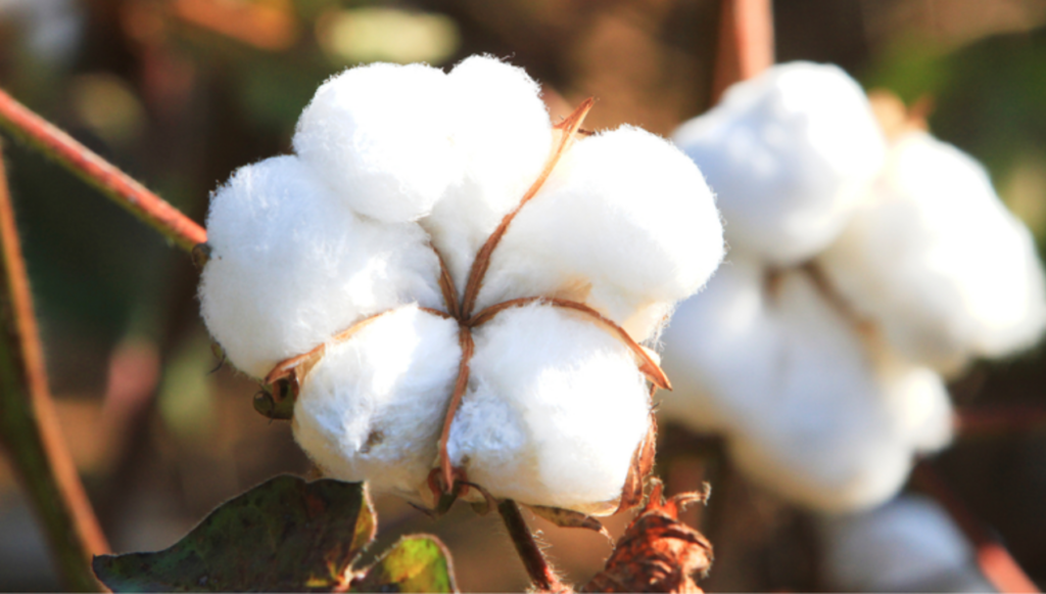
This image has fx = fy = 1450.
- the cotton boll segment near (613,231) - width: 2.8 centimetres.
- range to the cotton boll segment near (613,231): 19.8 centimetres.
